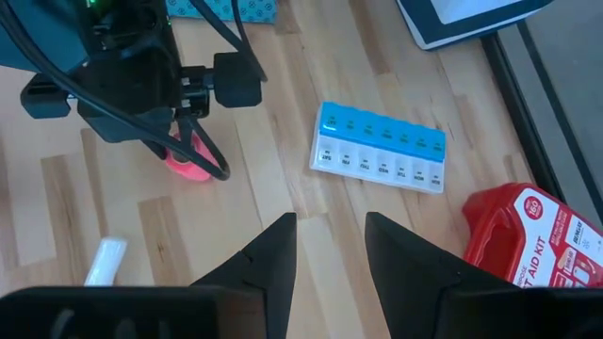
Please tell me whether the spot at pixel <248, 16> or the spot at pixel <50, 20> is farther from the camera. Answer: the spot at pixel <248, 16>
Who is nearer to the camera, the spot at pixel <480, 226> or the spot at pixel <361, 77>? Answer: the spot at pixel <480, 226>
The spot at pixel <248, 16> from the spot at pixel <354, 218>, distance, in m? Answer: 0.318 m
